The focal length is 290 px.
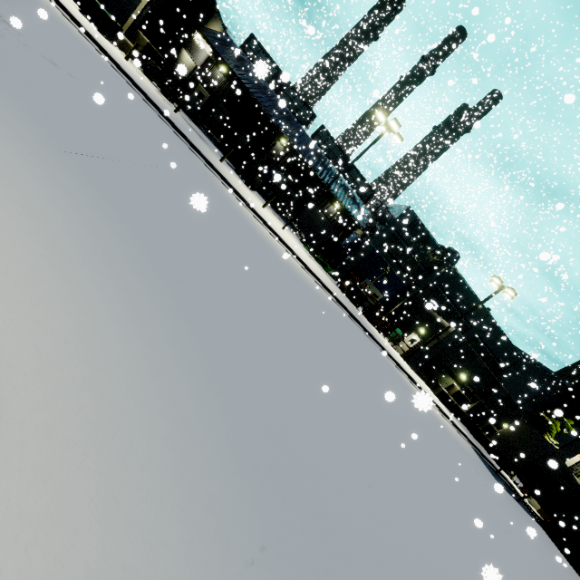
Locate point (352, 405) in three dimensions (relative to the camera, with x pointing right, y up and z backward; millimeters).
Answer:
(1462, -2722, -6832)

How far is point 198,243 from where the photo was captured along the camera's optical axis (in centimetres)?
628

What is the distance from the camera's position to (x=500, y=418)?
27.7 meters

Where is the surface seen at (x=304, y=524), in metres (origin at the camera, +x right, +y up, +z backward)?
(0.16, -2.44, -3.02)

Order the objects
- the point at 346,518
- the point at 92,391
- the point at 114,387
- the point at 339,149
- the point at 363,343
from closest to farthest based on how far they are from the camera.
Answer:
1. the point at 92,391
2. the point at 114,387
3. the point at 346,518
4. the point at 363,343
5. the point at 339,149

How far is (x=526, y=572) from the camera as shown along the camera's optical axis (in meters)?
8.94

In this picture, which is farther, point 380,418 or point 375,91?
point 380,418

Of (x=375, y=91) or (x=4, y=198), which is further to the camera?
(x=375, y=91)

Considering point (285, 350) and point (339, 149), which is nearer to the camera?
point (285, 350)

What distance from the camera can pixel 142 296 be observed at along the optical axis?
11.5 ft

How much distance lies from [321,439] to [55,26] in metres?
15.3

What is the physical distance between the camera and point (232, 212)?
11883 millimetres

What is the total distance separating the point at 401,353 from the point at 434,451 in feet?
56.4

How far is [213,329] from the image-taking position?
167 inches

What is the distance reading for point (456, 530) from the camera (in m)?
6.52

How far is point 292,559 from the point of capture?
2.60 metres

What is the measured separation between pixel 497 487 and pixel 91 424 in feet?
17.2

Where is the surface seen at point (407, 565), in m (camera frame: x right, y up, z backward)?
(1.62, -3.79, -4.00)

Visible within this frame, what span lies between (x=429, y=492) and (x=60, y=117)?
11.0m

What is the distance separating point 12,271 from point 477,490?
627 inches

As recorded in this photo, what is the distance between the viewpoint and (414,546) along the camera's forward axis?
14.9 feet

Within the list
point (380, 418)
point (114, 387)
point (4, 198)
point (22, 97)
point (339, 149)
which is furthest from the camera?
point (339, 149)

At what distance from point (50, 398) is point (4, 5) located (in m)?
10.7
